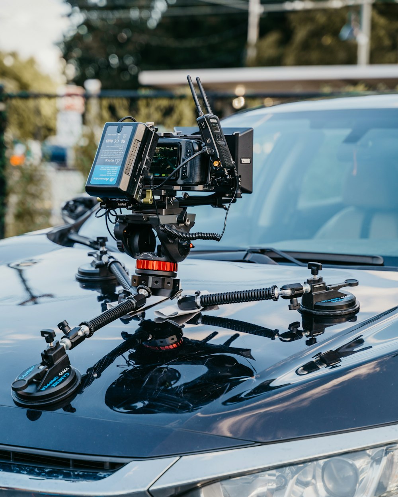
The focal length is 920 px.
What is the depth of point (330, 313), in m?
1.842
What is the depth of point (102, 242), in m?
2.385
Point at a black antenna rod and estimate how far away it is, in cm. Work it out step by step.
Pixel: (195, 96)
Edge pixels: (188, 76), (201, 115)
Apparent size = √((201 - 188)² + (115 - 76)²) = 41 px
Actual size ≈ 9.1 cm
Depth = focal length × actual size / apparent size = 920 × 9.1 / 41 = 204.2 cm
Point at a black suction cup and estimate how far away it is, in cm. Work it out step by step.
Pixel: (47, 379)
Edge pixels: (30, 407), (65, 349)
Apparent size = √((65 - 30)² + (407 - 349)²) = 68 px
Actual size ≈ 12.2 cm
Depth = focal length × actual size / apparent size = 920 × 12.2 / 68 = 165.1 cm
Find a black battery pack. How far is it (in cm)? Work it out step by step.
Pixel: (122, 161)
Edge pixels: (105, 198), (139, 123)
Apparent size = √((139 - 105)² + (198 - 123)²) = 82 px
Actual size ≈ 17.1 cm
Depth = focal length × actual size / apparent size = 920 × 17.1 / 82 = 191.9 cm
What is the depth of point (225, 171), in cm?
198.6
